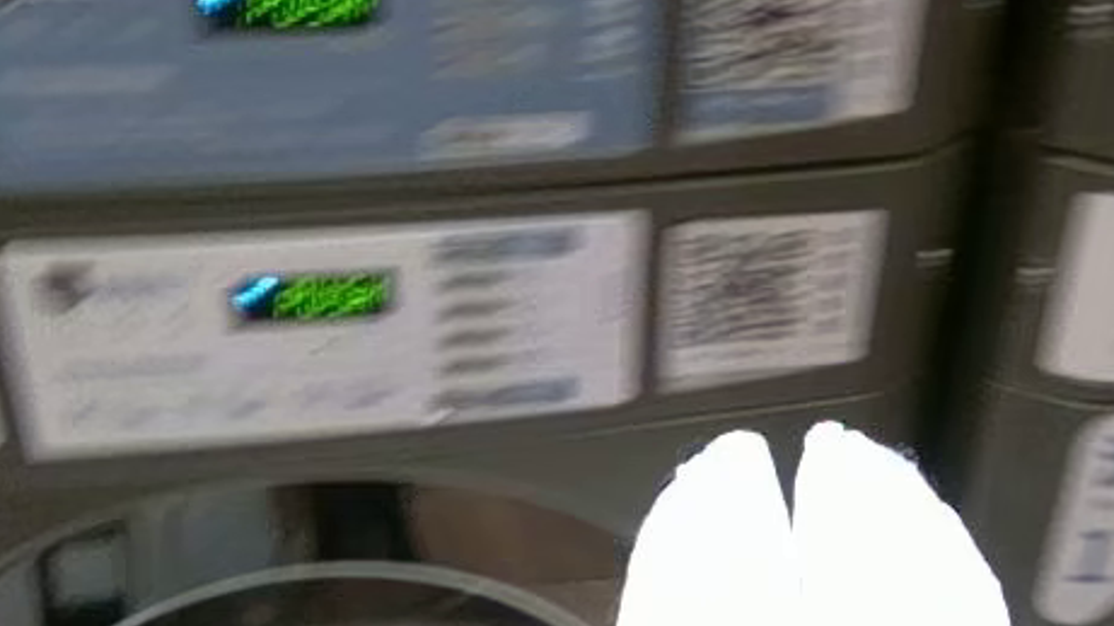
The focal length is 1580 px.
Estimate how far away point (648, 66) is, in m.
0.681
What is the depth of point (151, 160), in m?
0.653
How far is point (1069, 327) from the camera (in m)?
0.816
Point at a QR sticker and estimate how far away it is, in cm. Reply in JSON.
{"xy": [764, 276], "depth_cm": 77.3}
